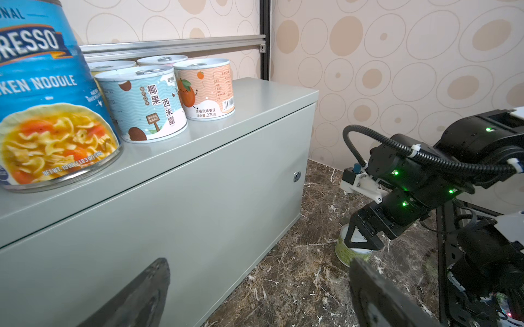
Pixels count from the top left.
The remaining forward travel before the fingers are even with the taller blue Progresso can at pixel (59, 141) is 6.4 cm.
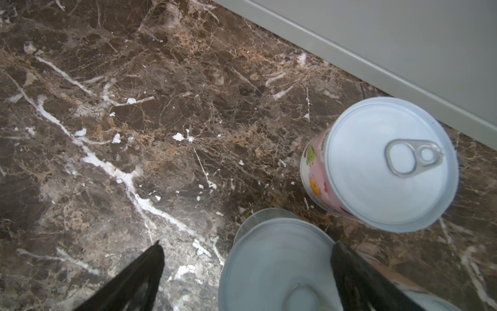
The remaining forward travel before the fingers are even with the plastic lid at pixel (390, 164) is 2.7 cm.
